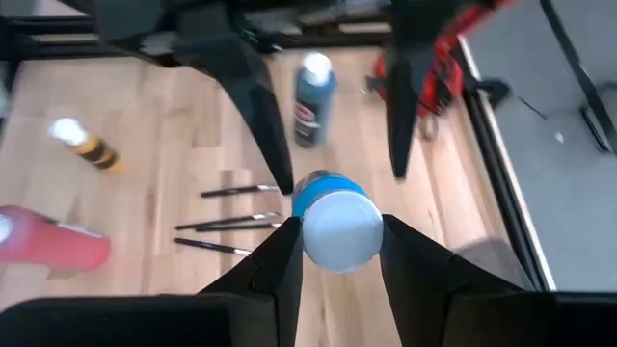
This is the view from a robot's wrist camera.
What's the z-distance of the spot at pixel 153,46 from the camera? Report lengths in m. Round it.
Around 0.14 meters.
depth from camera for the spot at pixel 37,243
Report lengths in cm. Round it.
Around 29 centimeters.
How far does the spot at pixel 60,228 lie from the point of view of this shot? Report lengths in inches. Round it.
Around 13 inches.
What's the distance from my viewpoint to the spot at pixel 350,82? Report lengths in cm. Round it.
Around 53 centimeters.
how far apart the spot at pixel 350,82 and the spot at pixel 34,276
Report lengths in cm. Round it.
Around 52 centimeters.
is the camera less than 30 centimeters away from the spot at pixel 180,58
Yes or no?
Yes.
